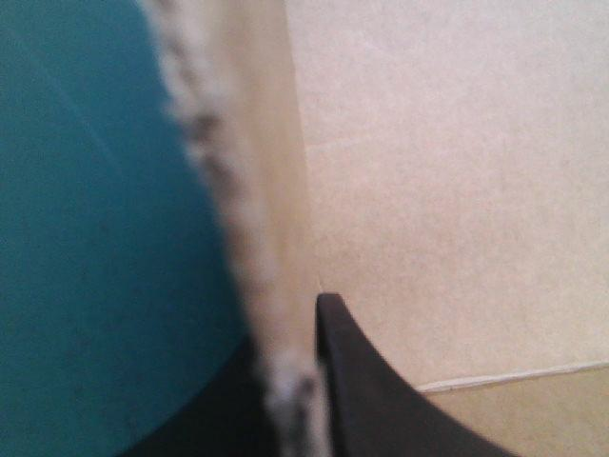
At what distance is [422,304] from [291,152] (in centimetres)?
6.8

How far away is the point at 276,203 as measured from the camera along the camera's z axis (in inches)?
6.30

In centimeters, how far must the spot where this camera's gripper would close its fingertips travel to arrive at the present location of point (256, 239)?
5.0

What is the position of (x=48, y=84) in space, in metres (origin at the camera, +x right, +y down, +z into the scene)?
(-0.087, -0.041, 0.163)

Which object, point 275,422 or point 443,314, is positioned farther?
point 443,314

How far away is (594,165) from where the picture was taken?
0.153m

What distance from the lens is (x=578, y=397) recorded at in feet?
0.535

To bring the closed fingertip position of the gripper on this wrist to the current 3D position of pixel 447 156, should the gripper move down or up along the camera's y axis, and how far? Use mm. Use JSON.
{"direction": "up", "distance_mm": 47}

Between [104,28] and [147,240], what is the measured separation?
73 mm

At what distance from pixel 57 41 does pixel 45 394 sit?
12.9 cm

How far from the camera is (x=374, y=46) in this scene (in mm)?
149

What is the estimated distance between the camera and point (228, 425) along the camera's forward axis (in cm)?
6.5

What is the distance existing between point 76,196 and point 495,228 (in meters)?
0.144

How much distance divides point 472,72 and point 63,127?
138 millimetres

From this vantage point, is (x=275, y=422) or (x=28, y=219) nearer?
(x=275, y=422)

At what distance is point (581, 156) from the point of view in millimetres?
152

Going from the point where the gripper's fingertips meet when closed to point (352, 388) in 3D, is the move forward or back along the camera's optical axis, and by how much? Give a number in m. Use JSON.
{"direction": "back", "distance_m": 0.045}

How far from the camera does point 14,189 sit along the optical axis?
169 mm

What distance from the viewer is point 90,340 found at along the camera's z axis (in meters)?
0.176

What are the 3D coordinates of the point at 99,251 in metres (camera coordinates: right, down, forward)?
(-0.072, 0.017, 0.170)

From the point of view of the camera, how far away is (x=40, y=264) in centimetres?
17.2

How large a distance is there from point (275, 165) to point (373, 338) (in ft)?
0.229

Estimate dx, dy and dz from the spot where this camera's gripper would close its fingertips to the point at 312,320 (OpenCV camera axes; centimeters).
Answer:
(0.3, 0.9, 4.3)

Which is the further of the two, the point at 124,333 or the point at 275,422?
the point at 124,333

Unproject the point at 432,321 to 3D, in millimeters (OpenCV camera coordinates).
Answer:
(45, 40, 163)
